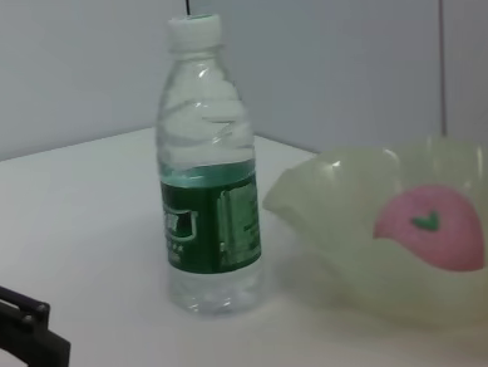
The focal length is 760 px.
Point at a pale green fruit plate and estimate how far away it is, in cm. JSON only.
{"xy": [331, 199], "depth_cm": 53.5}
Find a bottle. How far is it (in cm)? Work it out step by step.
Pixel: (206, 148)
Edge pixels: (193, 16), (220, 313)
Span in pixels = sqrt((220 - 193)**2 + (313 - 16)**2) = 298 px
True span ~ 17.7 cm
Depth = focal length * true span / span in pixels = 760 * 17.7 / 298 = 45.1 cm
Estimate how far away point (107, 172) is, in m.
0.763
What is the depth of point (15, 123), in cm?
85.8
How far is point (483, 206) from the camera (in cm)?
53.3
